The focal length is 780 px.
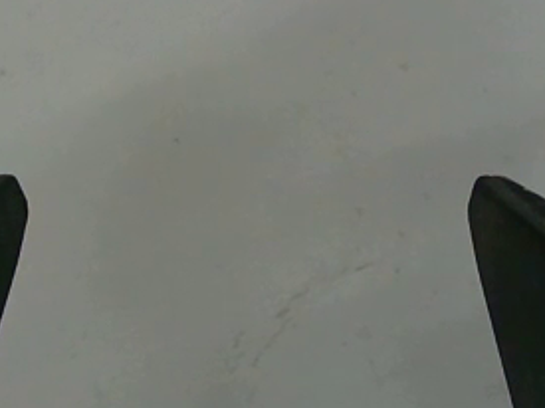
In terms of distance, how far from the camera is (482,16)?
0.225 metres

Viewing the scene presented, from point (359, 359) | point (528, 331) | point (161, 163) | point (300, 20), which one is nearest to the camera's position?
point (528, 331)

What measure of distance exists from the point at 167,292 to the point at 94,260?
0.035m

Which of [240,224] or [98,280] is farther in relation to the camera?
[98,280]

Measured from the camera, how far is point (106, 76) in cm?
29.3

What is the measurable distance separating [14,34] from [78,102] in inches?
2.01

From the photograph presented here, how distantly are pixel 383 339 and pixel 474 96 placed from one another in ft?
0.249

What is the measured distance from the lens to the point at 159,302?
0.270m

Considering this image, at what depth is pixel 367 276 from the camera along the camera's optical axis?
23.5cm

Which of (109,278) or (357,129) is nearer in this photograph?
(357,129)

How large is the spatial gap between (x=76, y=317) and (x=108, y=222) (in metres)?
0.036

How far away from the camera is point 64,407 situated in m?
0.286

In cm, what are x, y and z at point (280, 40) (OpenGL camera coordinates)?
(0.3, 5.5, -25.8)

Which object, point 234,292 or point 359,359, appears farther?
point 234,292

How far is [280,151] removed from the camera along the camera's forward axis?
25.4cm

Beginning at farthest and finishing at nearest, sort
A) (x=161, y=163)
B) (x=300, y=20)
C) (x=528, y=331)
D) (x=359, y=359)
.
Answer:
(x=161, y=163) > (x=300, y=20) > (x=359, y=359) > (x=528, y=331)

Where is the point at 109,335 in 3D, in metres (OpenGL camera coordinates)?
(-0.057, -0.046, -0.280)

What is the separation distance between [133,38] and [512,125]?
14.6cm

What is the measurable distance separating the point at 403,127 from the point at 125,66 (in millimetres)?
114

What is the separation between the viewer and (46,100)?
308mm

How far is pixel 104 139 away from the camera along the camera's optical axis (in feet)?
0.953

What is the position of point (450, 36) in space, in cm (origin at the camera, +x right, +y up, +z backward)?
(5.4, 5.1, -22.9)

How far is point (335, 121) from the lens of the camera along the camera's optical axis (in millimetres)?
245
